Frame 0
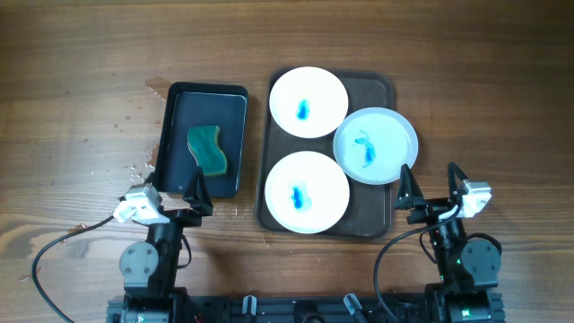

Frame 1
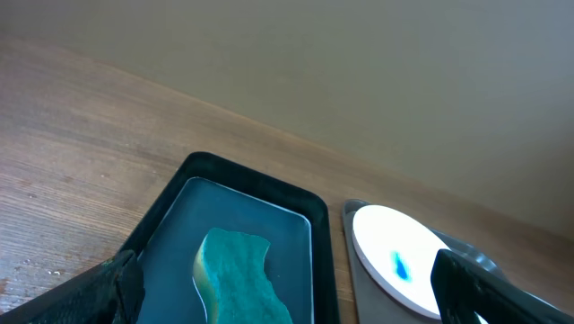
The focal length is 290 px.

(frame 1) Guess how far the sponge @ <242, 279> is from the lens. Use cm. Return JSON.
{"value_cm": 26}
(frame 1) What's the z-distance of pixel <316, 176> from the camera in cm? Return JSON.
{"value_cm": 52}
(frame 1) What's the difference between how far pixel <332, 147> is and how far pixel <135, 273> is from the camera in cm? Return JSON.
{"value_cm": 56}
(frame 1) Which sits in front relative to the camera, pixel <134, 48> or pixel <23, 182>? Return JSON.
{"value": "pixel <23, 182>"}
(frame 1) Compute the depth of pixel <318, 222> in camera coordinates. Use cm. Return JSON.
{"value_cm": 38}
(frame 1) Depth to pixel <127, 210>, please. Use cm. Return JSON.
{"value_cm": 30}
